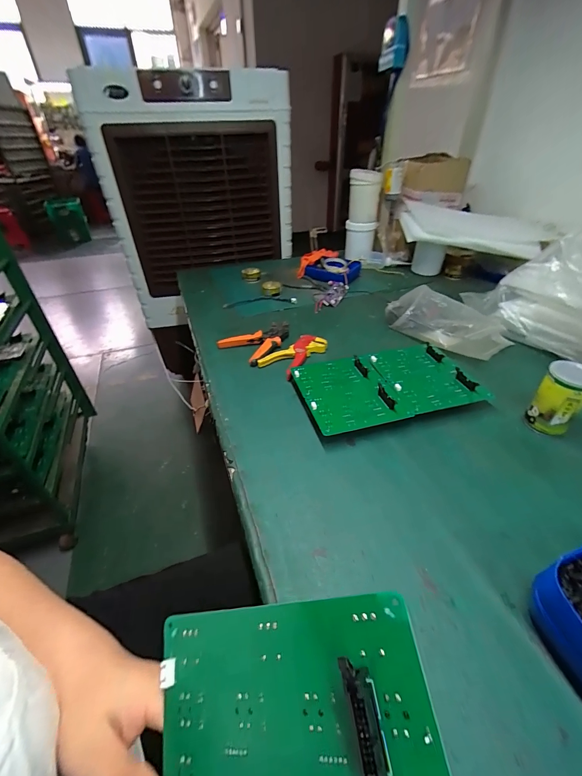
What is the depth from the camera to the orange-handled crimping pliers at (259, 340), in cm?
81.0
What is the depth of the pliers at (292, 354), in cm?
76.0
